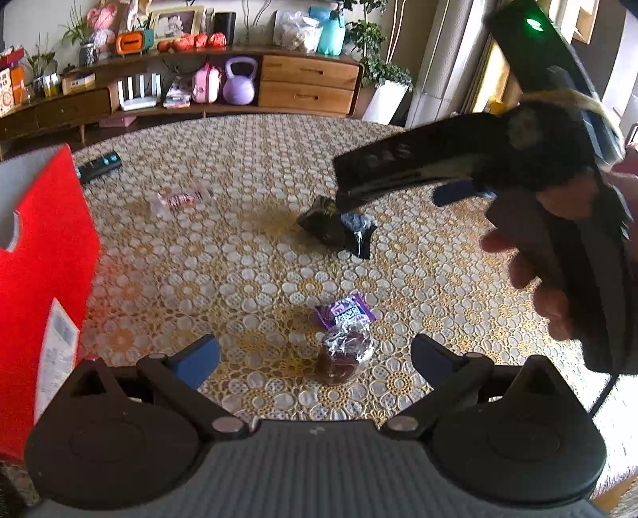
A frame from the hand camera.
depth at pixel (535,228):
11.7 cm
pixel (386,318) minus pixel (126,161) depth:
-9.9 cm
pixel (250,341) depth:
20.0 cm
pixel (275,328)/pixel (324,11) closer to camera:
pixel (275,328)
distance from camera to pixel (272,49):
124.4 cm
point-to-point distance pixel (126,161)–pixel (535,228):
44.4 cm
